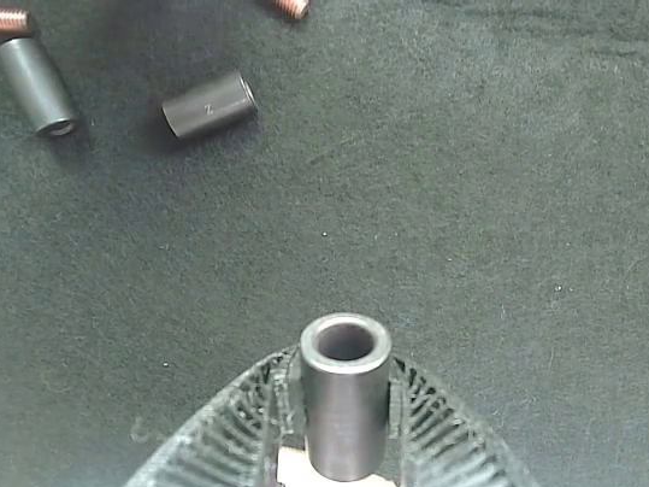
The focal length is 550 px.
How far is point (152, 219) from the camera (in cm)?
23.9
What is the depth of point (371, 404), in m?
0.119
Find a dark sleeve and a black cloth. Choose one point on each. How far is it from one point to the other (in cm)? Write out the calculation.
Dark sleeve: pixel (346, 415), depth ≈ 11.8 cm
Black cloth: pixel (550, 218), depth ≈ 24.7 cm
Offset across the image ≈ 10.7 cm
Depth offset = 24.7 - 11.8 = 12.9 cm
Distance = √(offset across the image² + depth offset²) = √(10.7² + 12.9²) = 16.8 cm
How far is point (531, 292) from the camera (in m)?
0.249
